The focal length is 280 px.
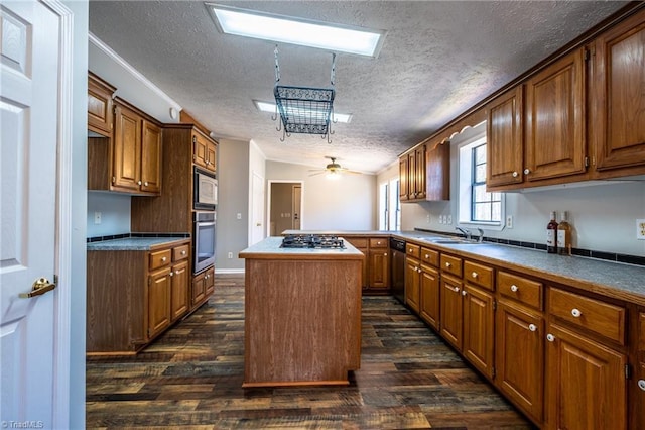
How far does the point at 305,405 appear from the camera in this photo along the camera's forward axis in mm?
1758

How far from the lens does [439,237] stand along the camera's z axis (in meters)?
3.50

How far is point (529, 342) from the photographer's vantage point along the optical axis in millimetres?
1548

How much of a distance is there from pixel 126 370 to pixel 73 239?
1.46 meters

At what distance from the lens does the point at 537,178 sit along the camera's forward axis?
6.16ft

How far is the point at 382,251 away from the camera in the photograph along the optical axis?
4.22 metres

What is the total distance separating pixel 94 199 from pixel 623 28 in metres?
3.81

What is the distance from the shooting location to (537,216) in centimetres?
226

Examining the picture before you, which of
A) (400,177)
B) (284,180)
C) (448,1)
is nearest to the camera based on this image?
(448,1)

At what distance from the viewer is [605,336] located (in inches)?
45.1

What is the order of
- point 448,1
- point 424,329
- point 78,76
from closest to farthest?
point 78,76 < point 448,1 < point 424,329

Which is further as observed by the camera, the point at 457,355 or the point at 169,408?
the point at 457,355

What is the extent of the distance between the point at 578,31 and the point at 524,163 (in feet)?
2.58

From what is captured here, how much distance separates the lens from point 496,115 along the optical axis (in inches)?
89.9

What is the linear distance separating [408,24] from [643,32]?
1109mm

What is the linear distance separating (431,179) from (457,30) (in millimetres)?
2071

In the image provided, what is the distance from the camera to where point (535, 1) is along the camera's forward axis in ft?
4.81

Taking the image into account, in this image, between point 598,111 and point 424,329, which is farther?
point 424,329

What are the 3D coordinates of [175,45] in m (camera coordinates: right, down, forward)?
(-1.24, -1.43, 2.38)

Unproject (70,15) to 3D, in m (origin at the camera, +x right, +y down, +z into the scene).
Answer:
(-1.08, -0.85, 1.19)

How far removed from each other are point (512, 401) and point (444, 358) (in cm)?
68

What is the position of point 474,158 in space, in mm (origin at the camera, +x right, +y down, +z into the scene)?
(1796, -662, 3316)

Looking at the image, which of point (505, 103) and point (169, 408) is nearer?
point (169, 408)
